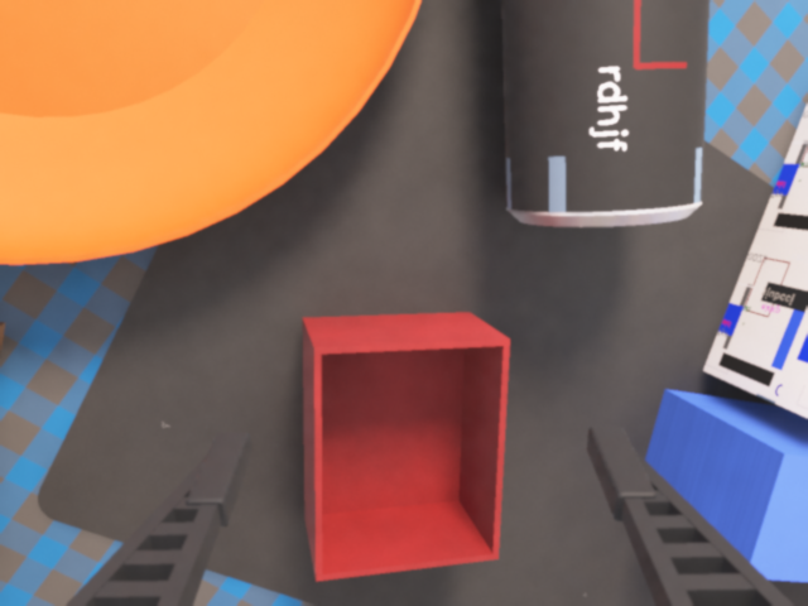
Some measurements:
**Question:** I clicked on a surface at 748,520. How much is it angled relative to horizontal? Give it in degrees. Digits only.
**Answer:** 90

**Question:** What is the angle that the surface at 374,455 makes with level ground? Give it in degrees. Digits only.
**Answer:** 0

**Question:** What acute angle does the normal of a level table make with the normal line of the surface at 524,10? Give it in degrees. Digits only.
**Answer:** 74

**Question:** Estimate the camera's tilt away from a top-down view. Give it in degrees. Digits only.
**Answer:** 18

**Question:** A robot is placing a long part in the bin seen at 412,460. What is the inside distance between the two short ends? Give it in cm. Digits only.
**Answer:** 7.9

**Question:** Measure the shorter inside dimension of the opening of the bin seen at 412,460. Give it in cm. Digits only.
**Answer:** 6.2

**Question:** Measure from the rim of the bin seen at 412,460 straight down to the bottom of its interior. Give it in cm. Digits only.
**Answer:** 4.1

